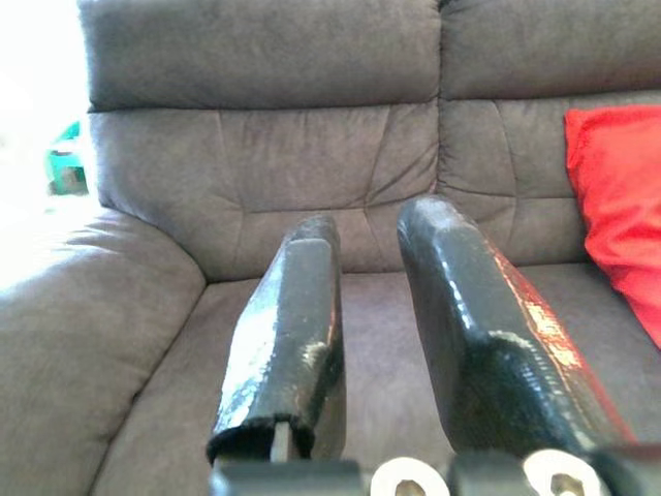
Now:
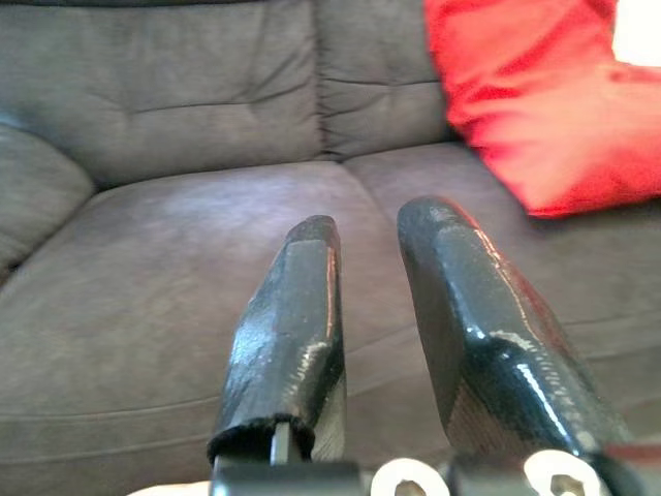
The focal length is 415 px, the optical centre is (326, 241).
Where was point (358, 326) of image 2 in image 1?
out of view
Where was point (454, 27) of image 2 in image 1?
[600, 144]
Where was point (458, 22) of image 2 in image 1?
[604, 138]
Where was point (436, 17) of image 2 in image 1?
[578, 131]
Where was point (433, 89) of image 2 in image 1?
[566, 206]
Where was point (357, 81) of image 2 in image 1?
[481, 191]
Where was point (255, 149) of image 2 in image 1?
[367, 257]
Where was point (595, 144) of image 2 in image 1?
out of view
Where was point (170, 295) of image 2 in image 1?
hidden
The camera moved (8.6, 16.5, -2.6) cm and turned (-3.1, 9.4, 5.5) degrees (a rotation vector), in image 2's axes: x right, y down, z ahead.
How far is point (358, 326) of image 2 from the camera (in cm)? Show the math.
In image 1: out of view, so can't triangulate
Depth ~ 42.5 cm
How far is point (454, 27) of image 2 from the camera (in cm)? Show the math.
In image 1: (600, 144)
Lens distortion: small
Corrected for the turn = (600, 144) rotated by (3.1, -9.4, -5.5) degrees = (504, 108)
Shift in y = 108 - 27 = 81 px
Pixels from centre = 108 - 241 = -133 px
Depth = (focal length * move down - pixels from centre * move ahead) / shift = (415 * 16.5 - (-133) * (-2.6)) / 81 = (6847.5 - 345.8) / 81 = 6501.7 / 81 = 80.3 cm
